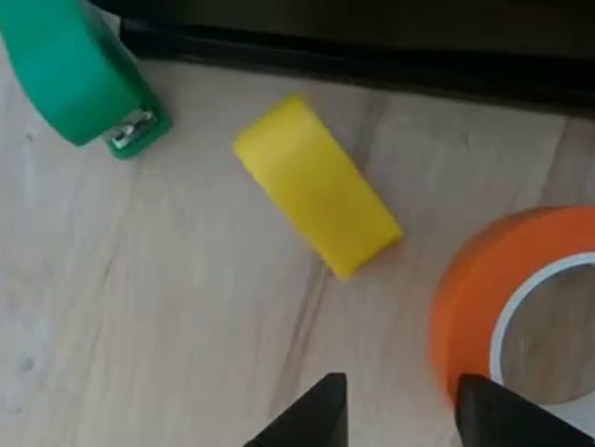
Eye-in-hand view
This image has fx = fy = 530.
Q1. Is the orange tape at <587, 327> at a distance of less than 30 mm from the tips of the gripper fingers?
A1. Nope

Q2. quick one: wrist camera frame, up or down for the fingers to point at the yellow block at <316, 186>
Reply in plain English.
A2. To point right at the yellow block at <316, 186>, the image-frame shift for the gripper is up.

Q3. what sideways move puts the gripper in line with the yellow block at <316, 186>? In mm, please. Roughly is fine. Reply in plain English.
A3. The left-right offset of the yellow block at <316, 186> with respect to the end effector is 17 mm left.

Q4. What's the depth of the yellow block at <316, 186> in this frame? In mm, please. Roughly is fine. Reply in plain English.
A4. The scene depth at the yellow block at <316, 186> is 104 mm.

